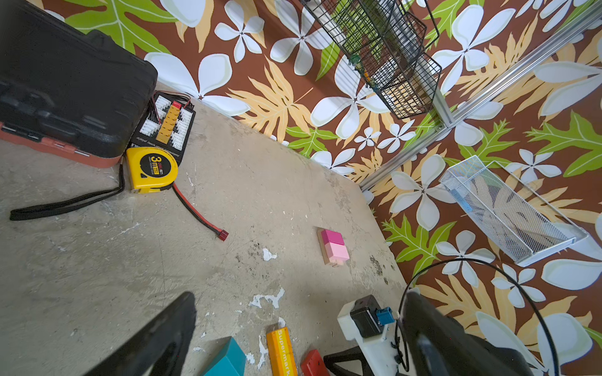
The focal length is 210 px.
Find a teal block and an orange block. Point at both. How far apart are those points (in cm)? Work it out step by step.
Teal block: at (230, 354), depth ≈ 22.8 cm
Orange block: at (279, 338), depth ≈ 28.2 cm
Gap in the image plane ≈ 5.1 cm
Depth gap = 28.2 − 22.8 = 5.4 cm
Total distance = √(gap in the image plane² + depth gap²) = √(5.1² + 5.4²) = 7.4 cm
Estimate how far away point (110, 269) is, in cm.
21.6
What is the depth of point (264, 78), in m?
0.51
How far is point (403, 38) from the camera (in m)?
0.48
